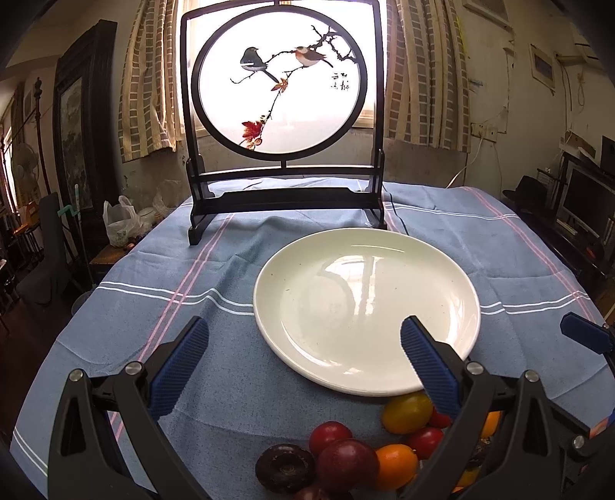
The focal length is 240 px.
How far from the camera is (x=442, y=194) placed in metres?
0.574

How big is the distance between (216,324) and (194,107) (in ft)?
1.144

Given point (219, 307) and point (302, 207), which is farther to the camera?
point (302, 207)

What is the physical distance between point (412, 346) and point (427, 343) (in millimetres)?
13

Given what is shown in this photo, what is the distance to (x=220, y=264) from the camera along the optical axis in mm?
337

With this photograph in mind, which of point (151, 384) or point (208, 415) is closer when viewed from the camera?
point (151, 384)

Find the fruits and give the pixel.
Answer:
(349, 463)

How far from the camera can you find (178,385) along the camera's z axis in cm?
7.2

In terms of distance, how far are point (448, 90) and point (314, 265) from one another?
38.07 inches

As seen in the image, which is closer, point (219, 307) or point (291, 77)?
point (219, 307)

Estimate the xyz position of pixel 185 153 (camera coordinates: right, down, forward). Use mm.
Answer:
(-631, -528, 1059)

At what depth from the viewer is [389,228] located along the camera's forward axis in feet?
1.381

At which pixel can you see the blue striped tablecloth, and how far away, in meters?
(146, 269), 0.319 meters

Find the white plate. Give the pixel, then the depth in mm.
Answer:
(365, 304), 262 mm

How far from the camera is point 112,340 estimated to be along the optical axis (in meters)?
0.204

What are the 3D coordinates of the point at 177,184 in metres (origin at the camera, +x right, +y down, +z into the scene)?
(-0.680, -0.370, 1.100)

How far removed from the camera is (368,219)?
0.454 metres

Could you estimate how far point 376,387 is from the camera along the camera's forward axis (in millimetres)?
154

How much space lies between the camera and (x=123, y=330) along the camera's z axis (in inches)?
8.64

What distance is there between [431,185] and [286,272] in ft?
3.508
